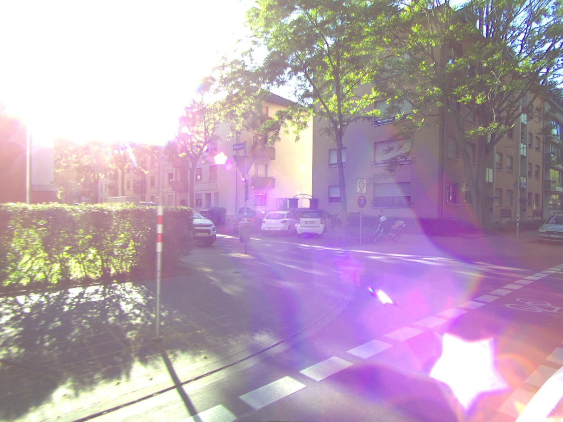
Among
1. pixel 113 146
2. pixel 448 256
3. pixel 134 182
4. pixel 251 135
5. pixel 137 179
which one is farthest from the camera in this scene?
pixel 137 179

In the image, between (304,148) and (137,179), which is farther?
(137,179)

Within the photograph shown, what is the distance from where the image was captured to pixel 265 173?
35006mm

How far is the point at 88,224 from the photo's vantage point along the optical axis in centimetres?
633

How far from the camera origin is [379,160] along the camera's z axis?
2495cm

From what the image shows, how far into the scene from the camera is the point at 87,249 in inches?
241

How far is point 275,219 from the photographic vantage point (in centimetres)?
2006

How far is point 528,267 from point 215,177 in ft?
101

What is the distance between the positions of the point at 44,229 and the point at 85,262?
0.86m

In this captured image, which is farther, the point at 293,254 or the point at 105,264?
the point at 293,254

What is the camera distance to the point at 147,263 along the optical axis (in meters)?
7.61

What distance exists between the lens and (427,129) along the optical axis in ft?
75.1

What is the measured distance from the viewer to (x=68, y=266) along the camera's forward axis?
5.95 meters

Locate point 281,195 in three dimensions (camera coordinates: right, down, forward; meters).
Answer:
(-0.02, -1.58, 36.25)

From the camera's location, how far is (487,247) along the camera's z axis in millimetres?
14072

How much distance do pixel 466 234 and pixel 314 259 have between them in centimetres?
1178

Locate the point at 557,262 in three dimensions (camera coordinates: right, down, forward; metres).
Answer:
(7.87, 1.42, 10.03)

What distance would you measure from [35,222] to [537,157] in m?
42.5

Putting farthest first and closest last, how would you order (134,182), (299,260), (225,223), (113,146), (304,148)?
(134,182)
(113,146)
(304,148)
(225,223)
(299,260)

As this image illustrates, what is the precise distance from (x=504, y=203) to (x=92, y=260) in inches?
1241

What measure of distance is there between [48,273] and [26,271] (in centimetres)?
34

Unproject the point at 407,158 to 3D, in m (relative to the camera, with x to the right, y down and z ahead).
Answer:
(8.41, -3.37, 23.29)

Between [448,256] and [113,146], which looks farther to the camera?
[113,146]
